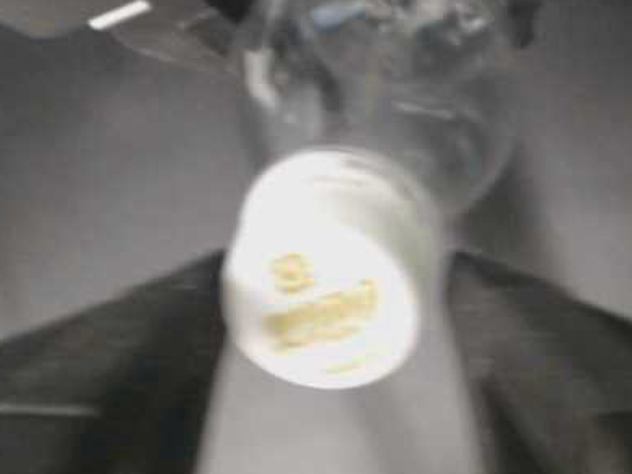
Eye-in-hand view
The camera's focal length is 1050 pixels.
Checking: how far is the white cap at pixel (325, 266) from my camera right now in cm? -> 15.5 centimetres
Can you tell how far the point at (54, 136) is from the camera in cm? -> 39.4 centimetres
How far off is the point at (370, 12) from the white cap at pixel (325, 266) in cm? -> 9.2 centimetres
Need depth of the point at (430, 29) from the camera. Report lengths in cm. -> 23.0 centimetres
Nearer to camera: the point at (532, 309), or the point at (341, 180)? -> The point at (532, 309)
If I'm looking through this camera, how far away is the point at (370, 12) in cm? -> 22.9 centimetres
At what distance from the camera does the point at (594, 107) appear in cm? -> 35.0 centimetres
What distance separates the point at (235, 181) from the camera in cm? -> 38.8 centimetres
